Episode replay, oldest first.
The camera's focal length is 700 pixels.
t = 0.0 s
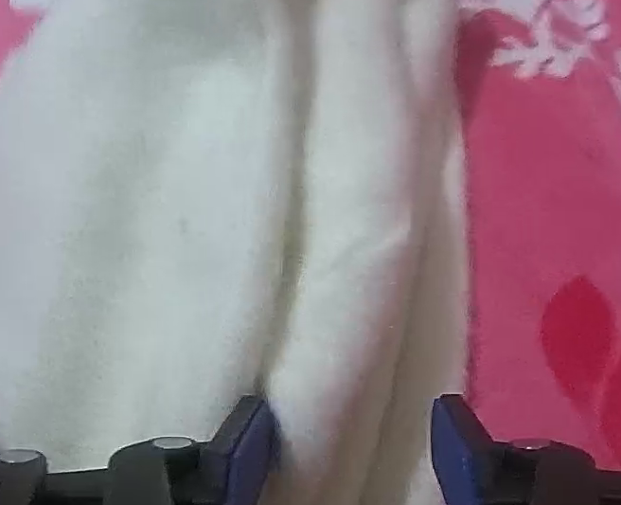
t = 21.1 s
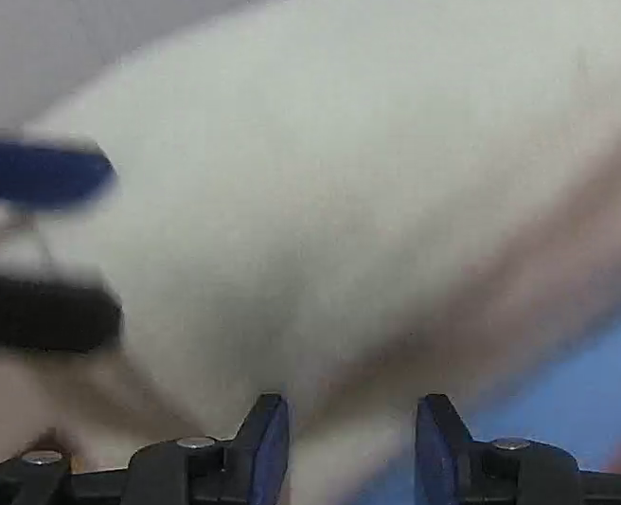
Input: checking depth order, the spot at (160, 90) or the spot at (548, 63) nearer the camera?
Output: spot at (548, 63)
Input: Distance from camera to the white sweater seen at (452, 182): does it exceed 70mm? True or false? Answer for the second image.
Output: True
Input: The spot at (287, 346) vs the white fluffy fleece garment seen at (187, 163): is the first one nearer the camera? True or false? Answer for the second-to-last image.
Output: True
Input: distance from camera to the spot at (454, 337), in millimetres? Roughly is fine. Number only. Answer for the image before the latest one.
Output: 231
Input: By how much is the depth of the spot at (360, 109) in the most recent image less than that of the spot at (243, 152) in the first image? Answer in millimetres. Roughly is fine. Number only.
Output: 31
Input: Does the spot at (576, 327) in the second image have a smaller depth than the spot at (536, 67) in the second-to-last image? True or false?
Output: True
